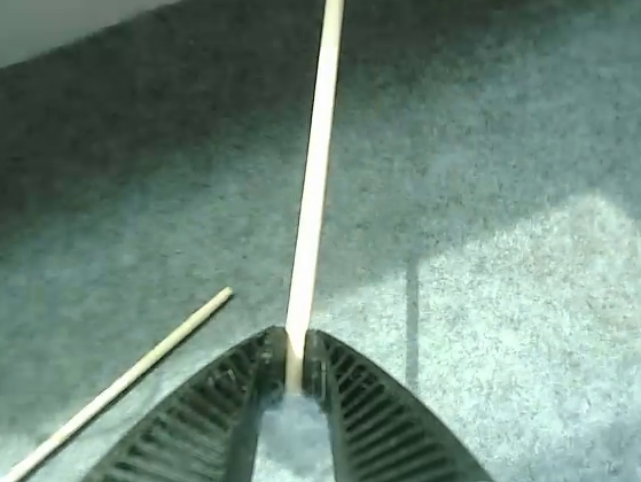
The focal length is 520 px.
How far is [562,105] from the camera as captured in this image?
275 mm

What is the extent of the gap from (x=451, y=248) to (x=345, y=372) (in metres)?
0.161

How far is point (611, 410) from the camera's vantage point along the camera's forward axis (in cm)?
23.2

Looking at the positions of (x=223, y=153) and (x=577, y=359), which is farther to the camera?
(x=223, y=153)

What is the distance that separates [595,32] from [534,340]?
176 millimetres

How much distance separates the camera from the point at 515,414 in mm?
235

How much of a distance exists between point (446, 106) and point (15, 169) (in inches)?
9.45

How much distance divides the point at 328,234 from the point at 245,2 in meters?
0.155

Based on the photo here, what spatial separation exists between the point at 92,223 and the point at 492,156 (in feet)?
0.703

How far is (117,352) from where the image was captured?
0.258 m

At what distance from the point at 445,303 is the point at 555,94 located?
0.129m

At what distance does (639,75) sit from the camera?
27.6 cm

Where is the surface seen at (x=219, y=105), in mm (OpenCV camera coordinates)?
(-57, -76, 294)

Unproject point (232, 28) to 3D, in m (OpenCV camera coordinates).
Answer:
(-0.052, -0.125, 0.310)

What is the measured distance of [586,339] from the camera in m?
0.241

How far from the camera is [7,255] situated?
278mm

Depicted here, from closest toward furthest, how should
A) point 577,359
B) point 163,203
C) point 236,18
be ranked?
point 577,359
point 163,203
point 236,18

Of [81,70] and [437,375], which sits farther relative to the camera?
[81,70]

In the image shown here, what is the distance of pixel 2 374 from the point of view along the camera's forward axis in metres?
0.260

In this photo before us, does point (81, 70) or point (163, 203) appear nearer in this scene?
point (163, 203)

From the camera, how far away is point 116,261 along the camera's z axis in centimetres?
27.2

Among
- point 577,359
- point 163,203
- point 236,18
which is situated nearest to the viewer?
point 577,359

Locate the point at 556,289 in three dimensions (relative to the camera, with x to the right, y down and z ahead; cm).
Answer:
(11.5, 2.4, 24.9)
